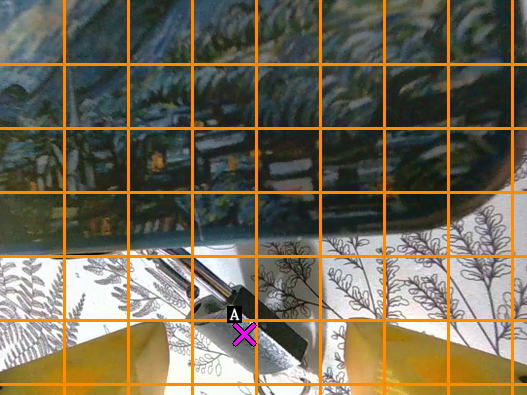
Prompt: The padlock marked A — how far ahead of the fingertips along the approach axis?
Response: Roughly 1.7 cm

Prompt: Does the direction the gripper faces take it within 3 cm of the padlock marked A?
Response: Yes

